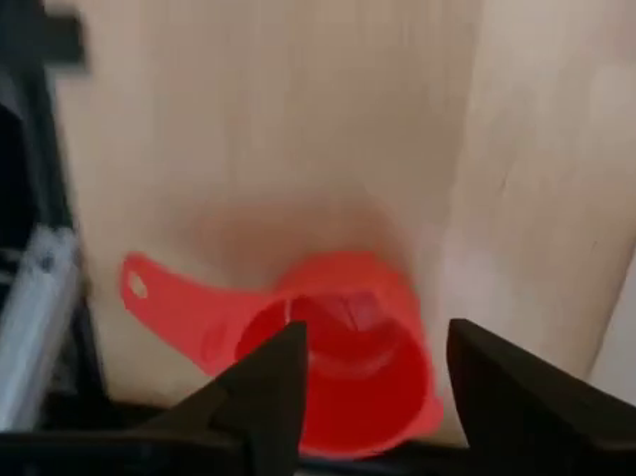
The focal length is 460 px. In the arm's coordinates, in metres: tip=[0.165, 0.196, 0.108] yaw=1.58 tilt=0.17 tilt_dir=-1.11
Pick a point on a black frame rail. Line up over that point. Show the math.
Black frame rail: pixel (49, 191)
Going straight down, the gripper lands at: (394, 195)
Offset right in the picture ~ -0.176 m
Offset up in the picture ~ -0.005 m
Picture right, in the arm's axes = (cos(yaw), sin(yaw)) = (cos(1.58), sin(1.58)) = (-0.009, 1.000)
Picture up, in the arm's axes = (-sin(yaw), cos(yaw)) = (-1.000, -0.009)
Move = offset right * picture right + offset up * picture up = -0.176 * (-0.009, 1.000) + (-0.005) * (-1.000, -0.009) = (0.007, -0.176) m
Target = tip + move = (0.165, 0.196) + (0.007, -0.176) = (0.172, 0.020) m
Length of the move = sqrt(0.007**2 + (-0.176)**2) = 0.176 m
Already lined up (within 0.02 m)? 0.176 >= 0.02, so no
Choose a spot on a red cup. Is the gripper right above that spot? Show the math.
Red cup: pixel (337, 355)
Going straight down, the gripper lands at: (394, 195)
Offset right in the picture ~ -0.025 m
Offset up in the picture ~ -0.085 m
Picture right, in the arm's axes = (cos(yaw), sin(yaw)) = (cos(1.58), sin(1.58)) = (-0.009, 1.000)
Picture up, in the arm's axes = (-sin(yaw), cos(yaw)) = (-1.000, -0.009)
Move = offset right * picture right + offset up * picture up = -0.025 * (-0.009, 1.000) + (-0.085) * (-1.000, -0.009) = (0.085, -0.024) m
Target = tip + move = (0.165, 0.196) + (0.085, -0.024) = (0.250, 0.172) m
Length of the move = sqrt(0.085**2 + (-0.024)**2) = 0.088 m
Lined up (within 0.02 m)? 0.088 >= 0.02, so no
